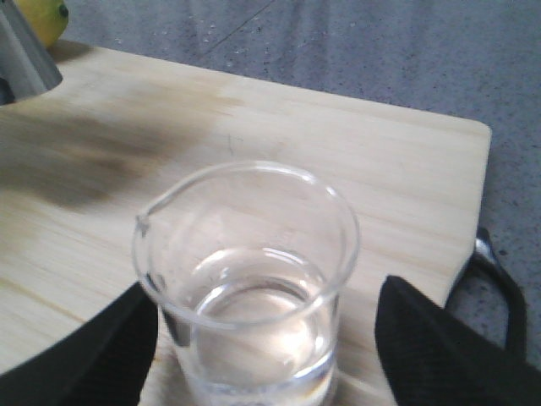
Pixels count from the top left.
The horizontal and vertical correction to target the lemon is 6 inches left and 3 inches up.
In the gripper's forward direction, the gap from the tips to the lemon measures 8 inches.
